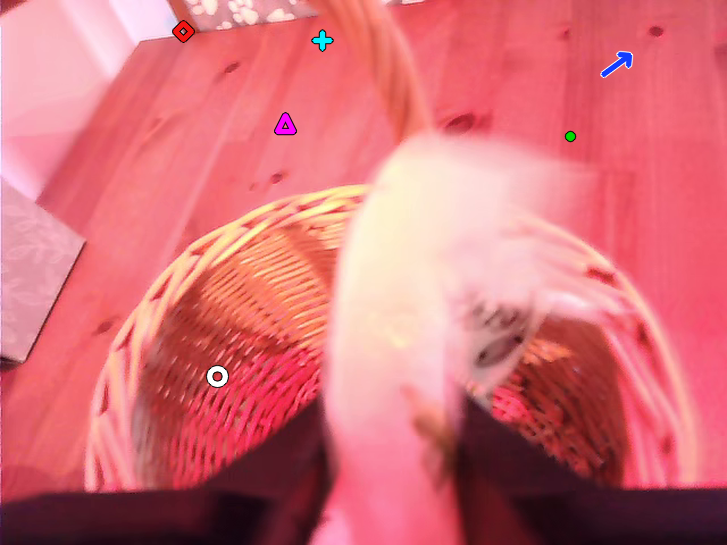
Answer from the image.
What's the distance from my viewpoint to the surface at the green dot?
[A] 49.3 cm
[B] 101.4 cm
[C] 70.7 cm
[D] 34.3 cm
D
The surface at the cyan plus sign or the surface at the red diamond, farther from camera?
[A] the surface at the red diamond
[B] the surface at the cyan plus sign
A
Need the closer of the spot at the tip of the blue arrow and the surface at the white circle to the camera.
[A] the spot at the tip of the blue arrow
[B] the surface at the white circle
B
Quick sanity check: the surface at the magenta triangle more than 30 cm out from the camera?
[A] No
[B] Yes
B
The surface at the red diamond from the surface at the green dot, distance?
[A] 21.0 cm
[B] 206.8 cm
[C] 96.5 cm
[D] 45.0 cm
D
